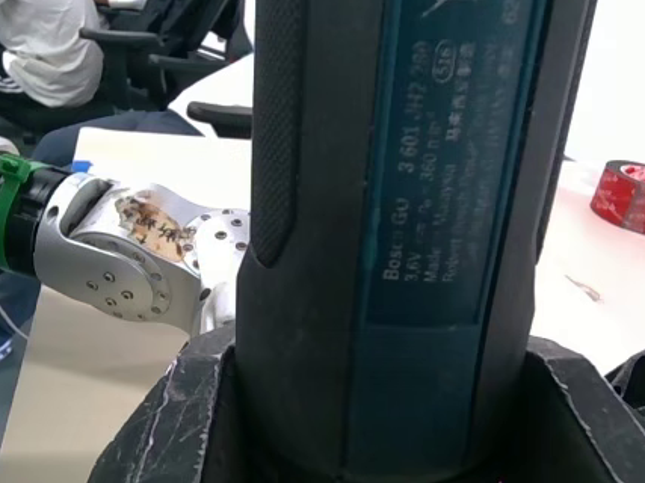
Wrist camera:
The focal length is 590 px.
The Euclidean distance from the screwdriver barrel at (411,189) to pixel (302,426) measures 1.2 inches.
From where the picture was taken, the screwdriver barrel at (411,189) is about 2.3 inches away.
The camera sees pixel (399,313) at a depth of 2.5 inches.
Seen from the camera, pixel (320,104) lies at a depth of 2.3 inches.
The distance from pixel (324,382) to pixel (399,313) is 0.5 inches.
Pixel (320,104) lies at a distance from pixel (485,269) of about 0.9 inches.
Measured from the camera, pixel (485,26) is 2.2 inches away.
